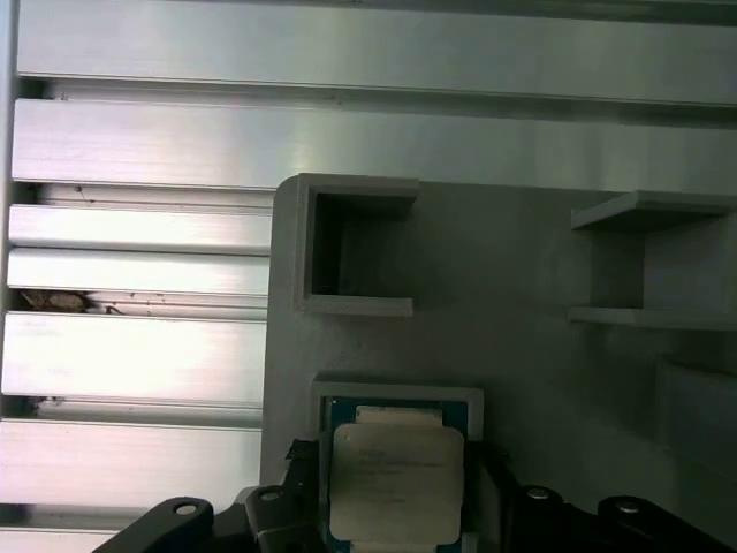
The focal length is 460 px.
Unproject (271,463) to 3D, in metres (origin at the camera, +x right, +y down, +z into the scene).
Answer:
(-0.034, 0.064, 0.160)

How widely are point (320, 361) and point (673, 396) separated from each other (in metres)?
0.123

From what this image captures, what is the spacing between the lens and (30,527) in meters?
0.168

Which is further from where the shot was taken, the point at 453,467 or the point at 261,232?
the point at 261,232

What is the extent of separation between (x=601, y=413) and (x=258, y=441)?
12.5 centimetres

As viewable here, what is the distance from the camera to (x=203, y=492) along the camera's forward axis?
16.7 cm

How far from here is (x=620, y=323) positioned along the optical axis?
5.22 inches

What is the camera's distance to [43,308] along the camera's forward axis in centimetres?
17.1

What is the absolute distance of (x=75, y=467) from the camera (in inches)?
6.58

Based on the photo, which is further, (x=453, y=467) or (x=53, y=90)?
(x=53, y=90)

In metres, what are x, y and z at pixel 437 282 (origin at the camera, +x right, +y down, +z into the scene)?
(0.024, 0.000, 0.162)

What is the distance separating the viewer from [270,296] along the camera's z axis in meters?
0.162

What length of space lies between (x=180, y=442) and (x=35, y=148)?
123 millimetres

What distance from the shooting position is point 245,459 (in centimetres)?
16.6

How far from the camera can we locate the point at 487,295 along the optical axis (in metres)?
0.162

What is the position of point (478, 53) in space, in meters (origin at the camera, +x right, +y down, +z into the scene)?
(0.041, -0.086, 0.170)

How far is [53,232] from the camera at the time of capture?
169 millimetres

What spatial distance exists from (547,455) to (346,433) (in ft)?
0.247

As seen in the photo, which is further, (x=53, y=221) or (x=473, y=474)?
(x=53, y=221)

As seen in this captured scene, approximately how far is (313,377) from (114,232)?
9.2 centimetres

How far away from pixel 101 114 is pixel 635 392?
221 mm
